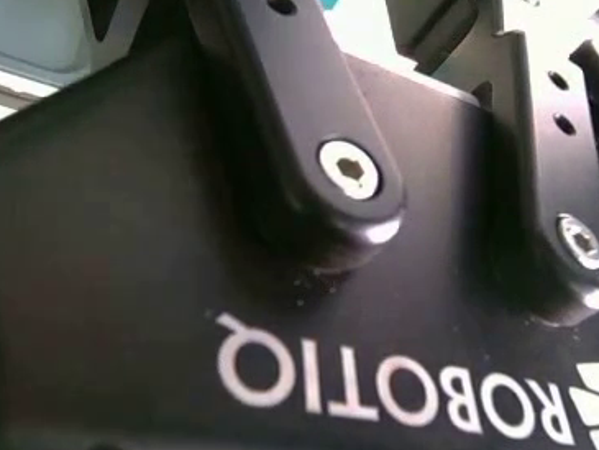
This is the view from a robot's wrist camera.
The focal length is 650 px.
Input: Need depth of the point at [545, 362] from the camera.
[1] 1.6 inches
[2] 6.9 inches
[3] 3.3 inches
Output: [3] 3.3 inches
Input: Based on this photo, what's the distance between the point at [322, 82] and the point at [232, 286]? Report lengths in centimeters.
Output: 2.9 centimeters
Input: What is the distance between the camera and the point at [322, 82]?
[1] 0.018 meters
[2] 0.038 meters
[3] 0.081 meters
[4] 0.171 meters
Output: [3] 0.081 meters
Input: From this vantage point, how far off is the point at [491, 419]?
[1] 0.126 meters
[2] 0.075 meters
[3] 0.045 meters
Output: [2] 0.075 meters
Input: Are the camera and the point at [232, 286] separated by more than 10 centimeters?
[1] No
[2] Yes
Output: [1] No
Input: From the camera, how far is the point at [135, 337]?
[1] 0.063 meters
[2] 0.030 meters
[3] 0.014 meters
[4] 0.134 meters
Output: [1] 0.063 meters
